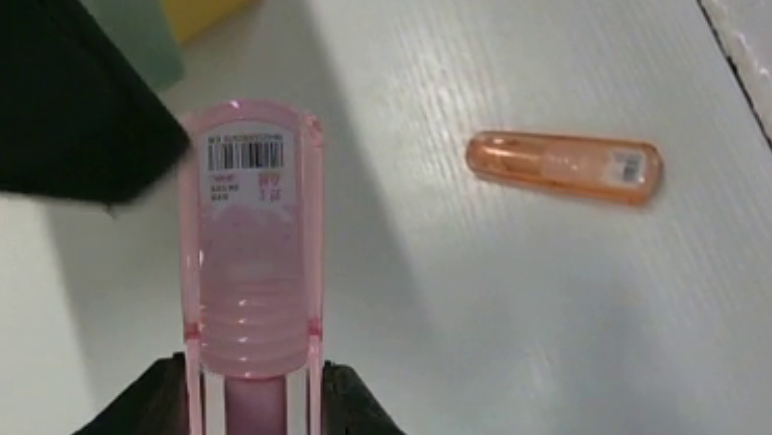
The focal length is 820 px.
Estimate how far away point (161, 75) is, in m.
0.291
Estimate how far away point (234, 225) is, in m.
0.141
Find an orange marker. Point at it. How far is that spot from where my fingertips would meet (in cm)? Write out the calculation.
Where the fingertips would meet: pixel (249, 383), depth: about 14.9 cm
Orange marker: pixel (619, 171), depth: about 35.5 cm
Forward = object depth - fingertip depth = 35.5 - 14.9 = 20.6 cm
Right of the fingertips: about 15.2 cm
Down from the fingertips: about -6.7 cm
Distance = sqrt(forward^2 + right^2 + down^2) = sqrt(20.6^2 + 15.2^2 + (-6.7)^2) = 26.5 cm
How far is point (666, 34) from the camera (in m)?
0.364
